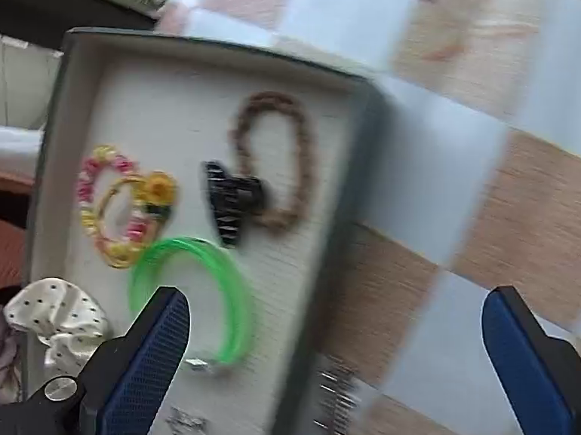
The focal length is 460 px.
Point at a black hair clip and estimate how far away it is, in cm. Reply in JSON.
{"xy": [235, 198], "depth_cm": 21.5}
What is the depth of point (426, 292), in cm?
19.4
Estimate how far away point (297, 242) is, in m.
0.21
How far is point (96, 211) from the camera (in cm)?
27.6
